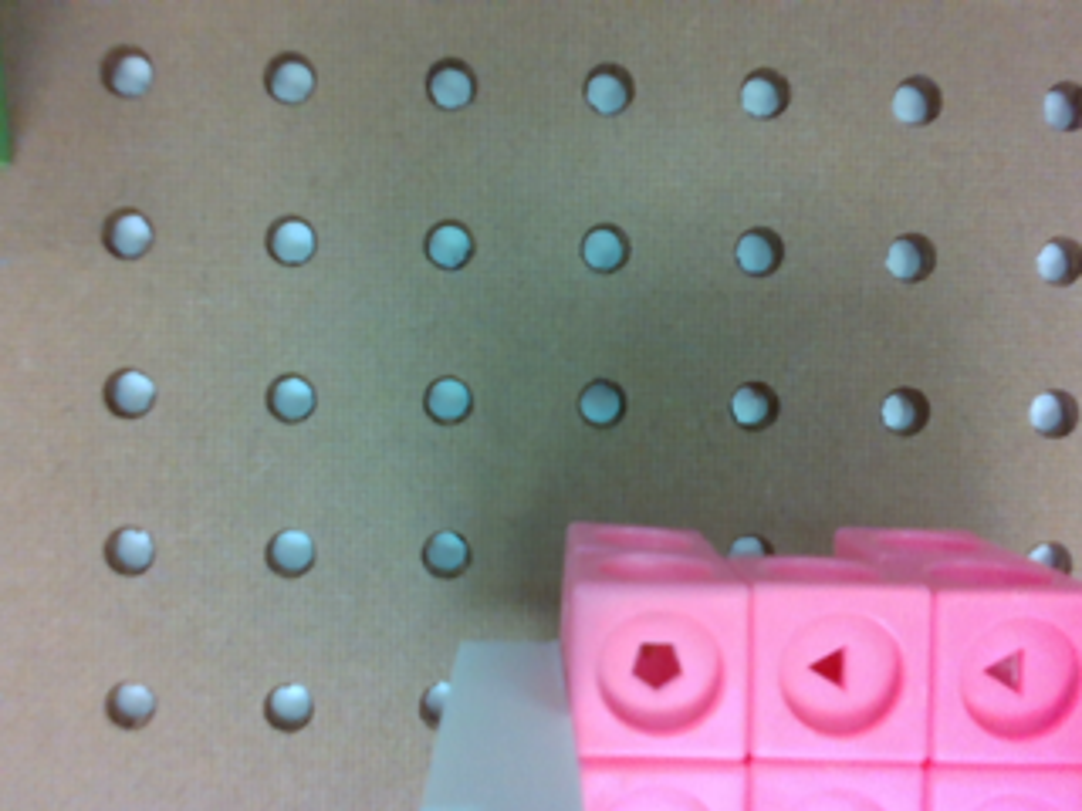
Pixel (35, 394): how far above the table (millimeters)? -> 0
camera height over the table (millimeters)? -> 171
